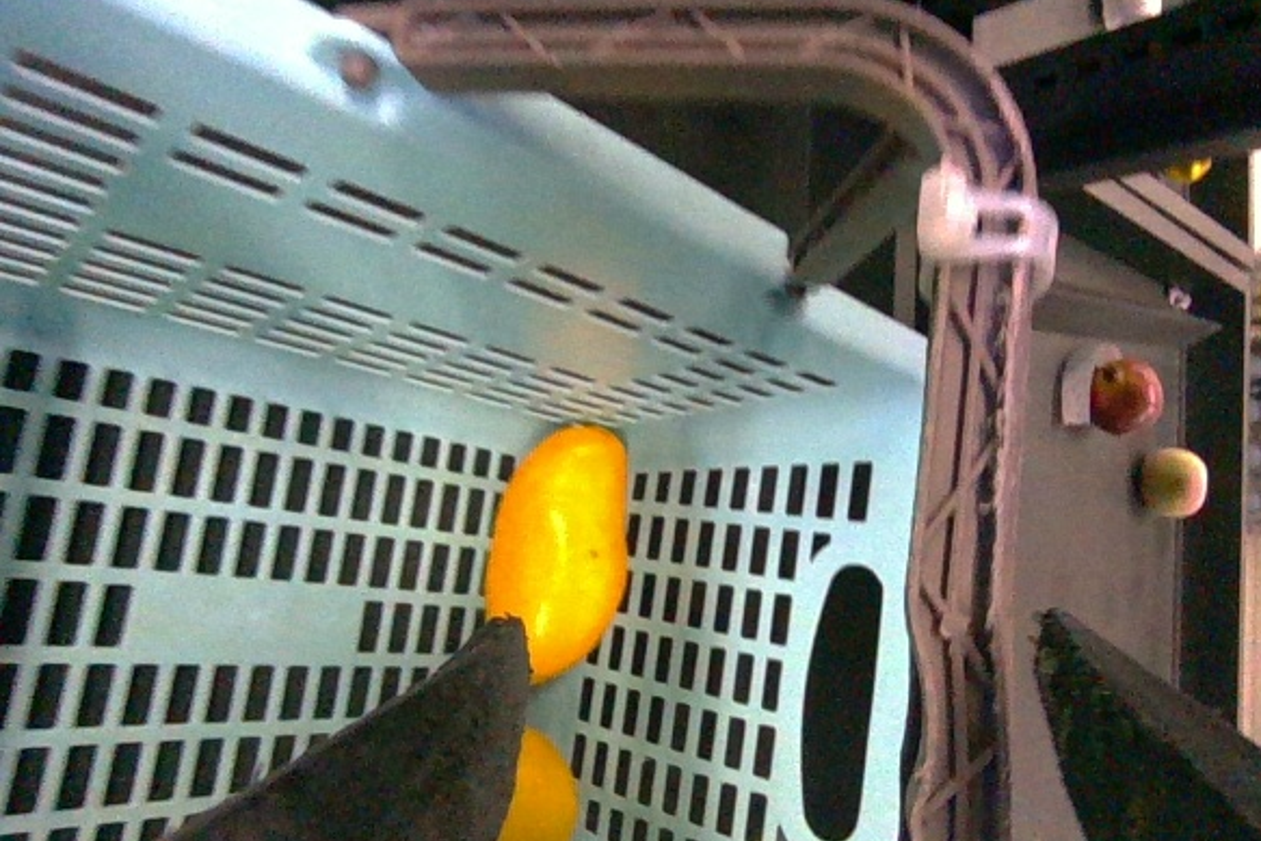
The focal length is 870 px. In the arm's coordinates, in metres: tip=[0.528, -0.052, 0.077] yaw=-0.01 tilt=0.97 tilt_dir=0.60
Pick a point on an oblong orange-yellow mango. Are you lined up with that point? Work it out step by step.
Oblong orange-yellow mango: pixel (556, 545)
Spot straight below the gripper: (40, 489)
Gap right in the picture ≈ 0.168 m
Gap up in the picture ≈ -0.027 m
Picture right, in the arm's axes = (cos(yaw), sin(yaw)) = (cos(-0.01), sin(-0.01)) = (1.000, -0.010)
Picture up, in the arm's axes = (-sin(yaw), cos(yaw)) = (0.010, 1.000)
Move = gap right * picture right + gap up * picture up = 0.168 * (1.000, -0.010) + (-0.027) * (0.010, 1.000) = (0.168, -0.029) m
Goal = tip + move = (0.528, -0.052) + (0.168, -0.029) = (0.696, -0.081) m
Distance to move = sqrt(0.168^2 + (-0.029)^2) = 0.170 m
Lined up (within 0.02 m)? 0.170 >= 0.02, so no
